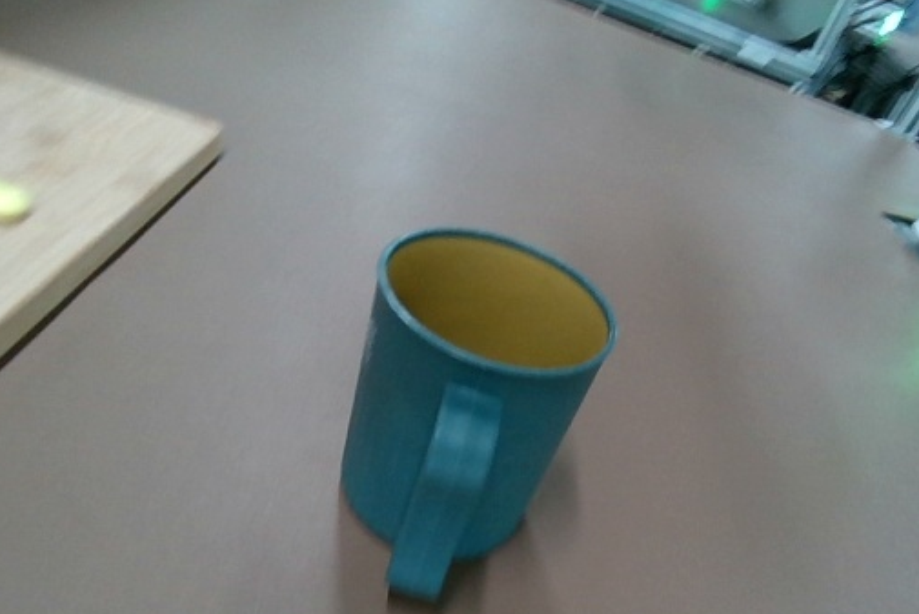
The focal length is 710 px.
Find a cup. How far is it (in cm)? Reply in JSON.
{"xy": [499, 412], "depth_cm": 21.0}
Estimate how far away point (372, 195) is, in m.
0.472
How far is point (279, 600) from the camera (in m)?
0.231
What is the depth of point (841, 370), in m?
0.483
